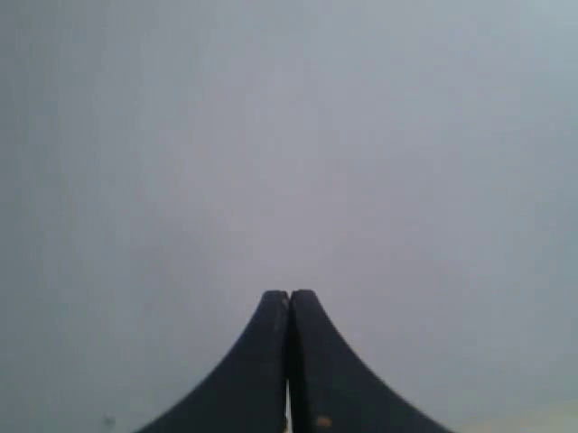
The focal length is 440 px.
nearest pick (the surface at (159, 390), the surface at (448, 119)) = the surface at (448, 119)
